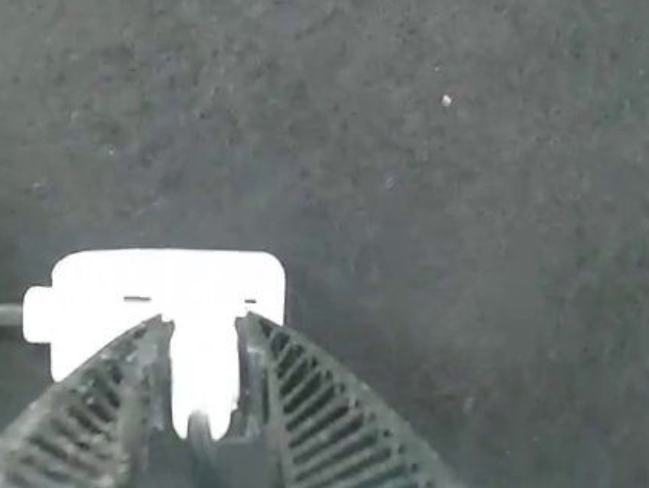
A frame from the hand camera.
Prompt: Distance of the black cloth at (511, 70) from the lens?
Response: about 161 millimeters

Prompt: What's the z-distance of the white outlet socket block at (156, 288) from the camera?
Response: about 135 millimeters

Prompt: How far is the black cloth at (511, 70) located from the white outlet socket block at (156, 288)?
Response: about 93 millimeters

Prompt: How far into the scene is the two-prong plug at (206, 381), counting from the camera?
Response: about 125 millimeters

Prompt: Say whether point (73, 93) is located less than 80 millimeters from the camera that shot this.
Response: no

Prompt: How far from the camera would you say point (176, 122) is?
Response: about 153 millimeters

